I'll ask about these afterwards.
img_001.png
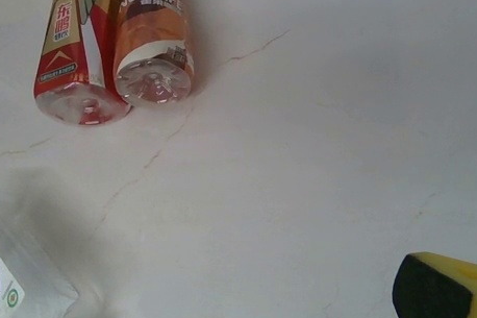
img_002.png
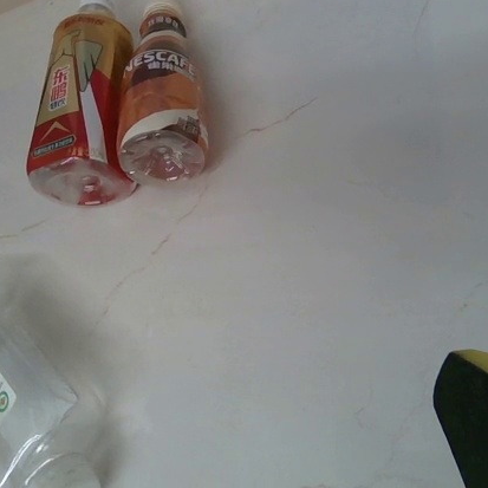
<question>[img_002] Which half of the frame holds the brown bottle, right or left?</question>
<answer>left</answer>
